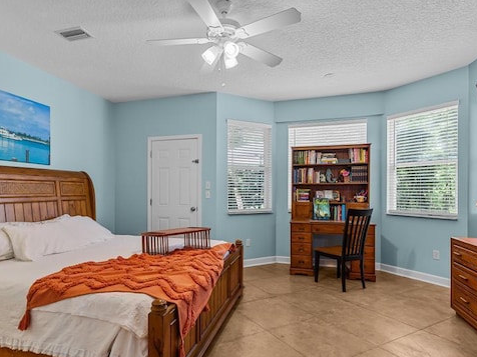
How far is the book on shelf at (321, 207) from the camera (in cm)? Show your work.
Edges: (321, 198), (321, 220)
Real size ≈ 34.1 cm
Size in pixels = 220 - 198 = 22 px
Focal length ≈ 310 px
Depth = focal length × real size / size in pixels = 310 × 34.1 / 22 = 480.5 cm
